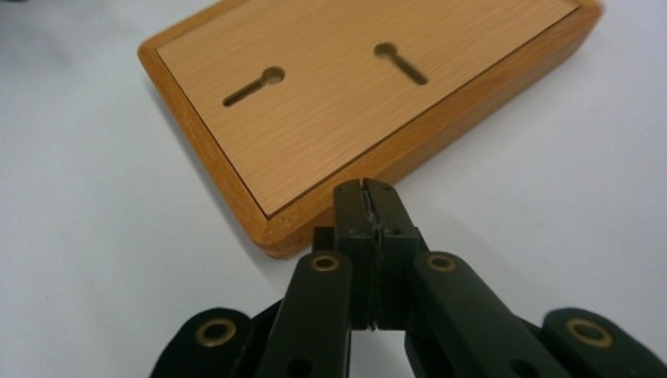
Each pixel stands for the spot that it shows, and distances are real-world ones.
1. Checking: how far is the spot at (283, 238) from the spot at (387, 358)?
5.2 centimeters
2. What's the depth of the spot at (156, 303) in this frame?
12.6 centimeters
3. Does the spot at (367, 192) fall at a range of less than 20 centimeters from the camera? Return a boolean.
true
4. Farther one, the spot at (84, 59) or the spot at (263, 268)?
the spot at (84, 59)
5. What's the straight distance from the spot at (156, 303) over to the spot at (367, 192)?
9.1 centimeters
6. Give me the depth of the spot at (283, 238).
11.1 centimeters
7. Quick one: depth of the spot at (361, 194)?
9.2 centimeters
